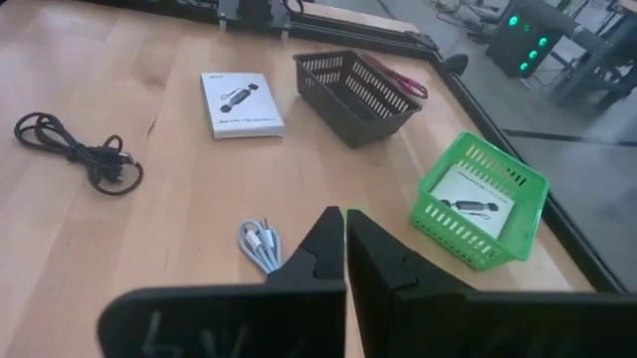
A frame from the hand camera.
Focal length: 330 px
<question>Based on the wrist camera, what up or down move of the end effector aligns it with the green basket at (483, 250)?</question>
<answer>4.7 in down.</answer>
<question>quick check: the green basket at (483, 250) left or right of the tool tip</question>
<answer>Right.</answer>
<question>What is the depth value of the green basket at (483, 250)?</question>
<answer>12.4 in.</answer>
